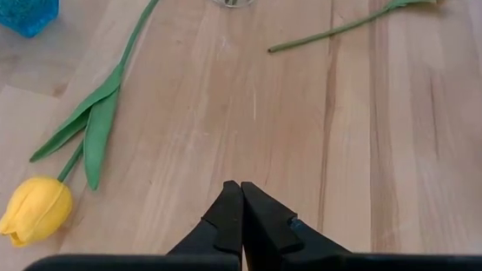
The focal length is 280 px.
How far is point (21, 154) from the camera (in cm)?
21.9
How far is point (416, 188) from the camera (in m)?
0.258
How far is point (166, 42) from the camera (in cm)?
27.7
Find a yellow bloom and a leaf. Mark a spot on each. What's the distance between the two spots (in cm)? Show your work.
Yellow bloom: pixel (41, 201), depth ≈ 18.0 cm
Leaf: pixel (102, 111), depth ≈ 23.2 cm
Gap in the image plane ≈ 6.8 cm
Depth gap = 23.2 − 18.0 = 5.2 cm
Distance = √(gap in the image plane² + depth gap²) = √(6.8² + 5.2²) = 8.6 cm
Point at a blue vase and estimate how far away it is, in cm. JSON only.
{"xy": [23, 9], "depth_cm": 23.1}
